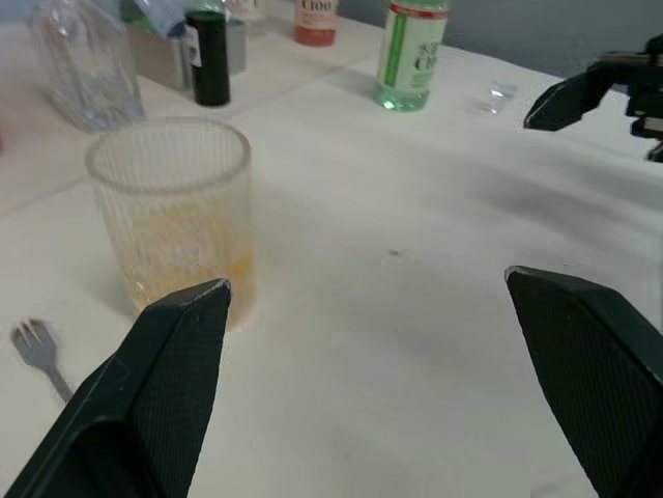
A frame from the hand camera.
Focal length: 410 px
Prompt: What's the z-distance of the spot at (191,390) from the camera? Roughly is fine. Spell it out.
Response: Seventy-five millimetres

Prompt: If I drew a straight line from the spot at (191,390) to the spot at (416,34), how long would it be? Roughly is fine. Spell it out.
Response: Four hundred twenty-six millimetres

Prompt: If you measured straight from the spot at (621,444) to the spot at (152,147) with a ruler, what would you get? Roughly is fine. Spell it out.
Response: Two hundred two millimetres

